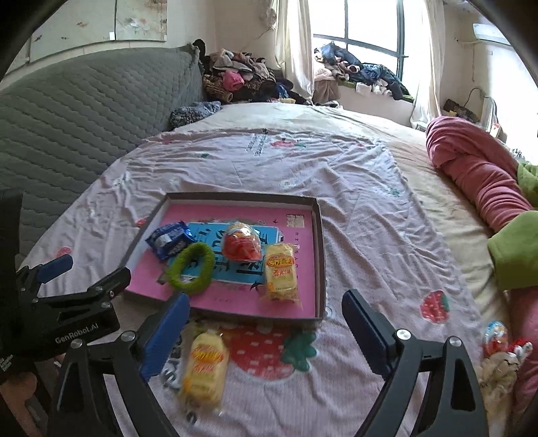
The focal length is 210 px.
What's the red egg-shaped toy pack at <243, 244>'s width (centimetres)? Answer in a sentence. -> The red egg-shaped toy pack at <243, 244> is roughly 5.2 cm across.
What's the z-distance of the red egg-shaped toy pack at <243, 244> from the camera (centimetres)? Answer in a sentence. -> The red egg-shaped toy pack at <243, 244> lies at roughly 26.7 cm from the camera.
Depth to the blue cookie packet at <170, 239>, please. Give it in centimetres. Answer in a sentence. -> Relative to the camera, the blue cookie packet at <170, 239> sits at a depth of 30.5 cm.
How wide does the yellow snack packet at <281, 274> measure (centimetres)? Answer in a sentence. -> To grasp the yellow snack packet at <281, 274>, the gripper must open about 4.0 cm.
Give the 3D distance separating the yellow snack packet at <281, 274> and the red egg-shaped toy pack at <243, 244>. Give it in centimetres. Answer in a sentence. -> In the real scene, the yellow snack packet at <281, 274> and the red egg-shaped toy pack at <243, 244> are separated by 6.2 cm, point to point.
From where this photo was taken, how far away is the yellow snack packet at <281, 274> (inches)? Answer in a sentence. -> From the viewpoint of this photo, the yellow snack packet at <281, 274> is 10.1 in away.
